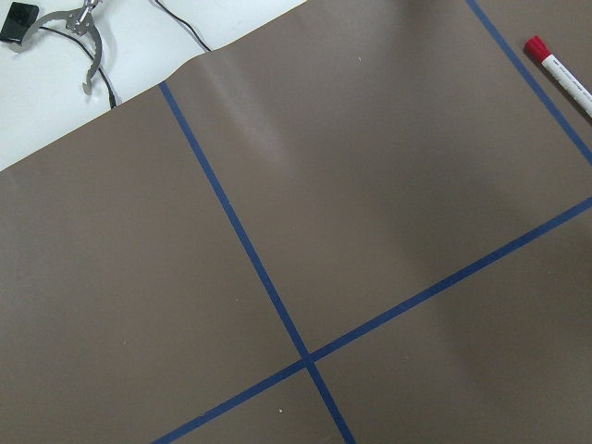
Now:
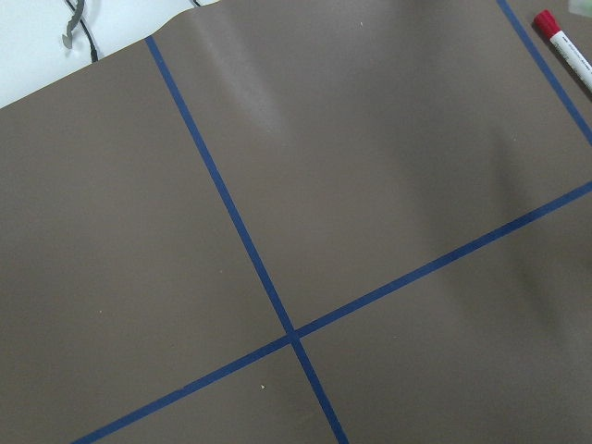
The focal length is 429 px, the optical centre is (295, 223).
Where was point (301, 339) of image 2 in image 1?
[315, 363]
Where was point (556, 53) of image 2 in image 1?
[548, 75]
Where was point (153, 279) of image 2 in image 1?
[172, 309]
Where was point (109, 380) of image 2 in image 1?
[134, 408]
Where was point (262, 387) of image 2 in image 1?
[280, 411]
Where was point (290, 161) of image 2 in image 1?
[298, 191]
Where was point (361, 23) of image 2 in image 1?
[359, 59]
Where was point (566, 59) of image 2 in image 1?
[558, 81]
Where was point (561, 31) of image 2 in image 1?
[551, 55]
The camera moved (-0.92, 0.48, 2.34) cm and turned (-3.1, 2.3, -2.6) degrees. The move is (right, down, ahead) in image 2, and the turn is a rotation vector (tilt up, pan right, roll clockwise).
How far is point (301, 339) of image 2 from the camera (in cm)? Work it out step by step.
Same point in image 1: (315, 363)
Lens distortion: small
Without the rotation = (315, 363) rotated by (3.1, -2.3, 2.6) degrees = (292, 338)
Shift in x = 292 − 301 = -9 px, too small to triangulate
Estimated depth ≈ 47.1 cm
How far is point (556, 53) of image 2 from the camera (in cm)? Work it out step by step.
Same point in image 1: (548, 75)
Lens distortion: small
Without the rotation = (548, 75) rotated by (3.1, -2.3, 2.6) degrees = (537, 64)
Shift in x = 537 − 556 = -19 px
Pixels from centre = 537 − 295 = 242 px
Depth = (focal length × move right − pixels from centre × move ahead) ÷ shift = (429 × (-0.92) − 242 × 2.34) ÷ (-19) = (-394.68 − 566.28) ÷ (-19) = -960.96 ÷ (-19) = 50.6 cm
